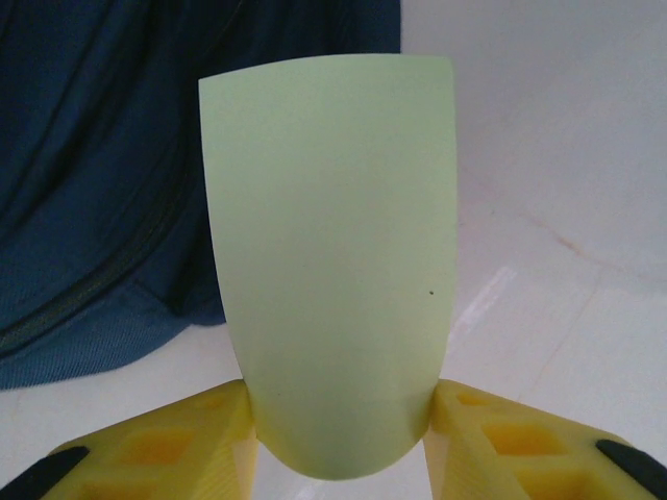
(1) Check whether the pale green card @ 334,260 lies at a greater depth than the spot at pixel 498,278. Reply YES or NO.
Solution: NO.
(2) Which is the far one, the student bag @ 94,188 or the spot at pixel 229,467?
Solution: The student bag @ 94,188.
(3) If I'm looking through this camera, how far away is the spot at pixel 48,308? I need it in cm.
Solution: 10.8 centimetres.
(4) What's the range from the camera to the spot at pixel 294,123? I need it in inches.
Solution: 2.9 inches.
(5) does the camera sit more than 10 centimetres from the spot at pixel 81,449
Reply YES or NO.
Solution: NO.
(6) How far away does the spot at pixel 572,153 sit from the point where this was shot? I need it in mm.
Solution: 200 millimetres.
